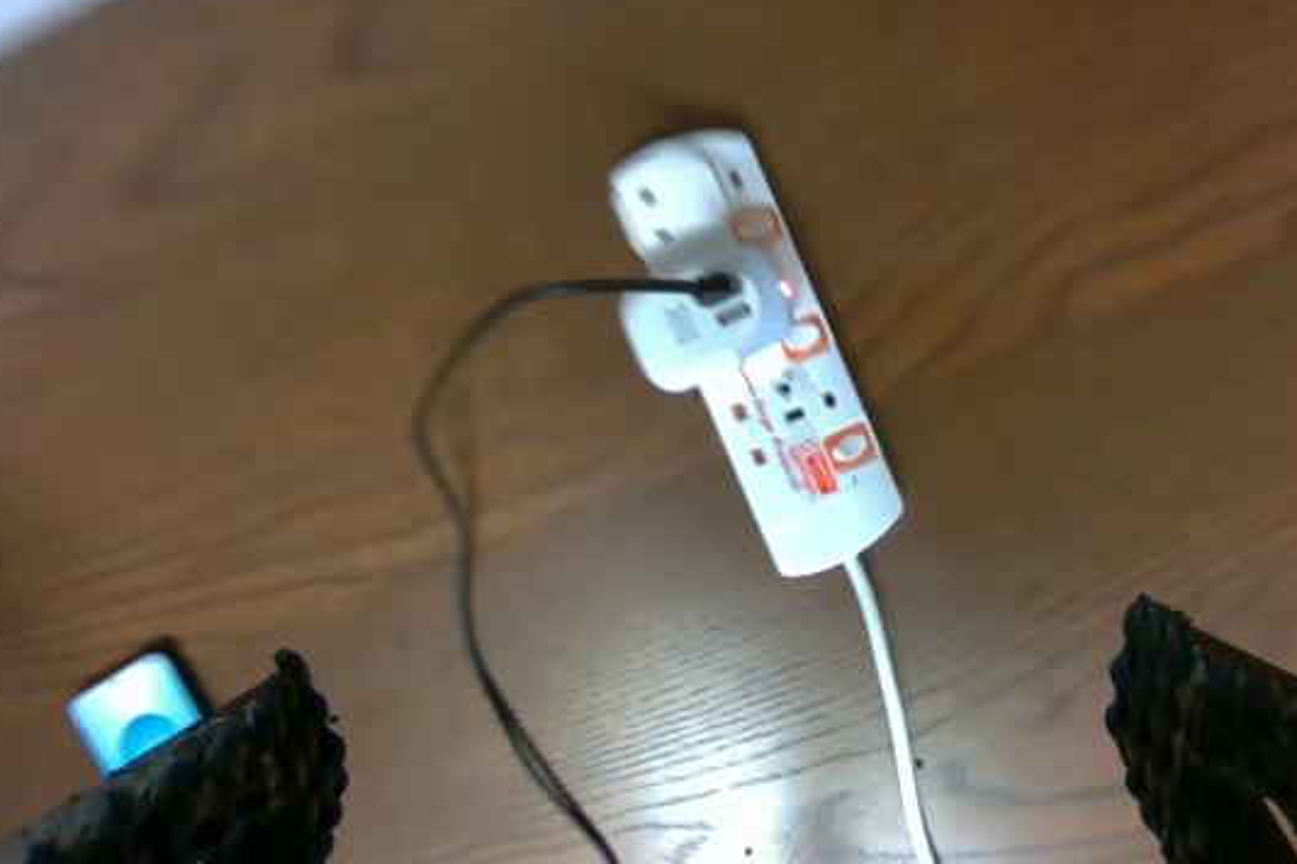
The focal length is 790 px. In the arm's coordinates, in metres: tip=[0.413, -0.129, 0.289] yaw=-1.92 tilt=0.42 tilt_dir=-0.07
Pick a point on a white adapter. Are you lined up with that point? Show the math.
White adapter: at (743, 349)
Where the gripper would land: (771, 484)
Error right in the picture ~ -0.010 m
Error up in the picture ~ 0.060 m
Picture right, in the arm's axes = (cos(yaw), sin(yaw)) = (cos(-1.92), sin(-1.92)) = (-0.342, -0.940)
Picture up, in the arm's axes = (-sin(yaw), cos(yaw)) = (0.940, -0.342)
Move = error right * picture right + error up * picture up = -0.010 * (-0.342, -0.940) + 0.060 * (0.940, -0.342) = (0.060, -0.011) m
Target = tip + move = (0.413, -0.129) + (0.060, -0.011) = (0.473, -0.140) m
Distance to move = sqrt(0.060**2 + (-0.011)**2) = 0.061 m
Lined up (within 0.02 m)? 0.061 >= 0.02, so no
